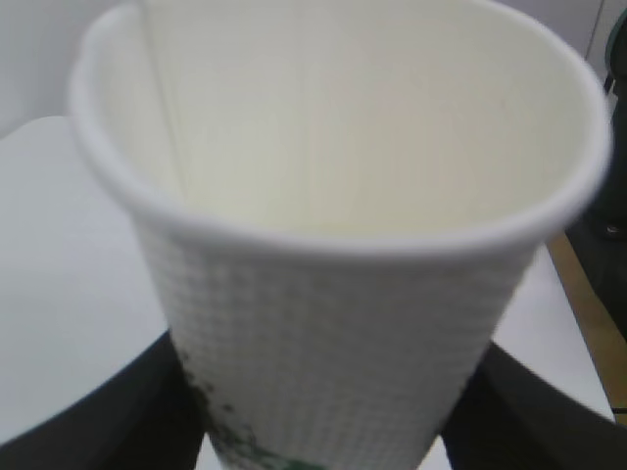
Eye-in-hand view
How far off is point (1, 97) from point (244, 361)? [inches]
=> I'd say 24.7 in.
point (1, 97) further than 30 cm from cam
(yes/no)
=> yes
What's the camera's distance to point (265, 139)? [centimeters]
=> Point (265, 139) sits about 12.3 cm away.
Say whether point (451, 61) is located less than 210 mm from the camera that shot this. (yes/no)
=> yes
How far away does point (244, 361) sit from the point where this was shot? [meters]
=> About 0.072 m.
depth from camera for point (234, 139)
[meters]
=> Somewhere near 0.119 m.
